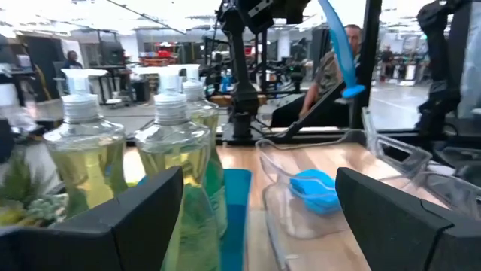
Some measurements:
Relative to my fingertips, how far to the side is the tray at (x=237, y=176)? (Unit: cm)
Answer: Left by 1.9 centimetres.
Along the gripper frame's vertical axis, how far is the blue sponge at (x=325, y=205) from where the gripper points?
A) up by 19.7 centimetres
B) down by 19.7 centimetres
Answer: B
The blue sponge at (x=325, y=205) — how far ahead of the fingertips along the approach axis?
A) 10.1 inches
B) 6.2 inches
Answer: A
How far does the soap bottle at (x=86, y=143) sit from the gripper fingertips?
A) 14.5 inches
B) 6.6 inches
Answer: B
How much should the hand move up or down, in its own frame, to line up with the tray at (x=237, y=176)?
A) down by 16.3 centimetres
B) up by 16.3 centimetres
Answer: A
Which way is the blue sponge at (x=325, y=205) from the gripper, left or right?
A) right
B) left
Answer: A
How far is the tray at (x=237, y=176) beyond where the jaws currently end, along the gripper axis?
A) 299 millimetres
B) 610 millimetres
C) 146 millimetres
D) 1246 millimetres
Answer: A
